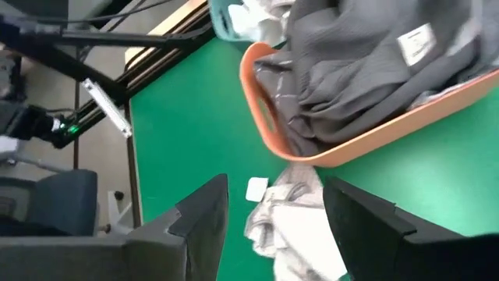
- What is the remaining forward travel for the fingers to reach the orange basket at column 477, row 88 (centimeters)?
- 14 centimeters.
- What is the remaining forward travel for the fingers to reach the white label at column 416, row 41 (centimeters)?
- 14 centimeters.
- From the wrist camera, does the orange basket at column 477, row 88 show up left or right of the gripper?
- Right.
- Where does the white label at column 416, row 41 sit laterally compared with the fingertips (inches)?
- Right: 5 inches.
